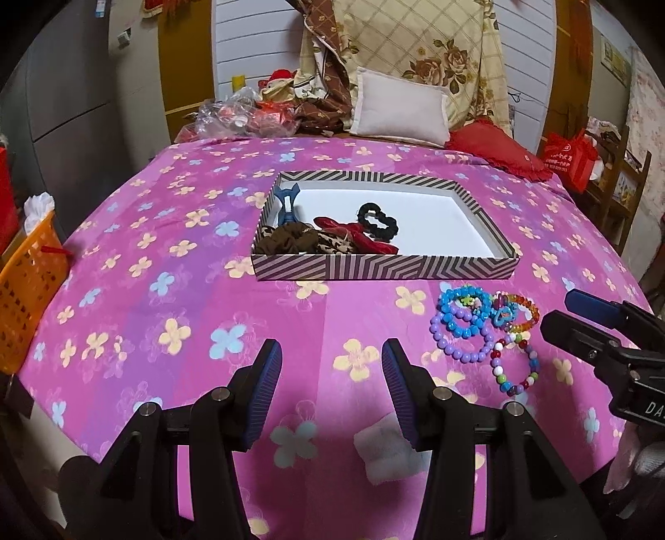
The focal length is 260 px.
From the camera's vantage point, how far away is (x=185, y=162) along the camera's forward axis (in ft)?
1.84

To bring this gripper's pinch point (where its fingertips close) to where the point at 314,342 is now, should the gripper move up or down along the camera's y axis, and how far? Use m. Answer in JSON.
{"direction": "down", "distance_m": 0.023}

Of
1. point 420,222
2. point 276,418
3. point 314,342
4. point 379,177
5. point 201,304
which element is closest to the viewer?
point 276,418

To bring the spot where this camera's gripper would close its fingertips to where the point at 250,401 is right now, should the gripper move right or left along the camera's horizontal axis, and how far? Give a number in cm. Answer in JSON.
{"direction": "left", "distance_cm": 2.7}

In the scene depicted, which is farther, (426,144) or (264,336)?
(426,144)

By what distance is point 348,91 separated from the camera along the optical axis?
2.834 feet

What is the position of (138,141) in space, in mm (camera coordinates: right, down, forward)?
(-1222, -867, 1075)

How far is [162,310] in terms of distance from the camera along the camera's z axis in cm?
24.2

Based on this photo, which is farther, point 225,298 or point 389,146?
point 389,146

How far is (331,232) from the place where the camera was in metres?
0.30

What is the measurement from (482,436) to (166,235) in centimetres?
44.0

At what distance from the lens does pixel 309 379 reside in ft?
0.66

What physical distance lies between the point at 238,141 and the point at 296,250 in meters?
0.66

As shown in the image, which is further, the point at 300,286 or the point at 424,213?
the point at 424,213

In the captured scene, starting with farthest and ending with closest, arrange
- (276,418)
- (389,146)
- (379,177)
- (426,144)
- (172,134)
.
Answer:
(172,134) → (426,144) → (389,146) → (379,177) → (276,418)

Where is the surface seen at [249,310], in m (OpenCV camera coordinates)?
(-0.086, 0.032, 0.251)

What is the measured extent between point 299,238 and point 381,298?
111mm

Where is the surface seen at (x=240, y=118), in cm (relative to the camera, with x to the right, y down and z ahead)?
(-36.3, -63.0, 81.2)

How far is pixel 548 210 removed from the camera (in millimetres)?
477

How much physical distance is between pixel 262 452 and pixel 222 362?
0.09m

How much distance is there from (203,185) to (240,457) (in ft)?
1.67

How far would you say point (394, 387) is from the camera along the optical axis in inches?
3.82

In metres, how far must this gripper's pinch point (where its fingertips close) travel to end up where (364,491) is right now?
0.12

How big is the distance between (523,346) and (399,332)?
147 mm

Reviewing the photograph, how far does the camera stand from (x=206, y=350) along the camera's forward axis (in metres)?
0.21

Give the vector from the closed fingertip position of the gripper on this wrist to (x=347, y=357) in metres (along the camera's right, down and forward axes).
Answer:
(0.013, 0.034, 0.088)

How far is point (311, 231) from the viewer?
293mm
